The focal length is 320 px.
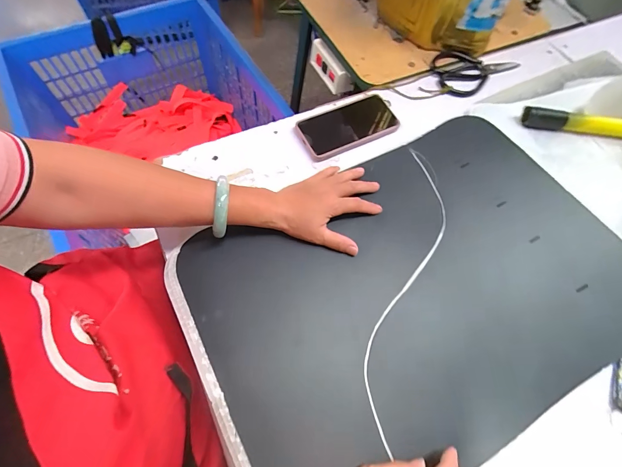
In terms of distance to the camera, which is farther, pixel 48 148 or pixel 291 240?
pixel 291 240

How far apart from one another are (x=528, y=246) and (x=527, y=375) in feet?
0.537

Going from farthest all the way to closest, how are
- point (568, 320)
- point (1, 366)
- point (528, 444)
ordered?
point (568, 320) > point (528, 444) > point (1, 366)

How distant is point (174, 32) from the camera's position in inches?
45.37

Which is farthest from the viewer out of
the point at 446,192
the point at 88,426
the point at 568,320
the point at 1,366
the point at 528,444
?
the point at 446,192

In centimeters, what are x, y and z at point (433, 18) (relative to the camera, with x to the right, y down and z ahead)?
(22.4, -39.4, 57.7)

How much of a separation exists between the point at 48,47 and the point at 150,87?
28.7 cm

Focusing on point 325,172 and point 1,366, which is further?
point 325,172

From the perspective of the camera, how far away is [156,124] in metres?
1.138

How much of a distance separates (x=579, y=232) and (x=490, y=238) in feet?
0.338

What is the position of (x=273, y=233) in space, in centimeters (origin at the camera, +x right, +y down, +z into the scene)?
(-5.0, 0.0, 41.9)

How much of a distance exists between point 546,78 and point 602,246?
363 millimetres

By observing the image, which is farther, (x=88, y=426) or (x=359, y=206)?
(x=359, y=206)

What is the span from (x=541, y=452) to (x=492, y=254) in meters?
0.226

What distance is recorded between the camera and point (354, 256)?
421mm

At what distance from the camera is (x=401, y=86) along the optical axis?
57.1cm

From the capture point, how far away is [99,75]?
3.348 feet

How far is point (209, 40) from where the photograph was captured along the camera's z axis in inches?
42.01

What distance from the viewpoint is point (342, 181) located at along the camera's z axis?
1.447 ft

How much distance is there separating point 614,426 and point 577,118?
0.427 meters

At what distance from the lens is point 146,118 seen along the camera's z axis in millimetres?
1153

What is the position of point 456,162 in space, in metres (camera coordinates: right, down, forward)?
(0.225, -0.110, 0.487)

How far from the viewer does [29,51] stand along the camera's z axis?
91.5 cm
